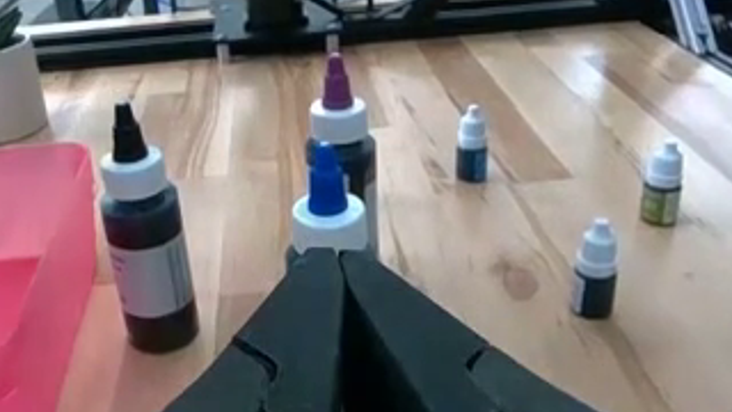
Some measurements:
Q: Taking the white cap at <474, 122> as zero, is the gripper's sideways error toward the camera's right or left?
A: Left.
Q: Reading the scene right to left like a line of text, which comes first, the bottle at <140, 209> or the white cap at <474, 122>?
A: The white cap.
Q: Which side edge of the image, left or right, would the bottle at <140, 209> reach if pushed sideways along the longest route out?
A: Right.
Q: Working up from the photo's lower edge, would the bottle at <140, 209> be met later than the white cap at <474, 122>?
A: No.
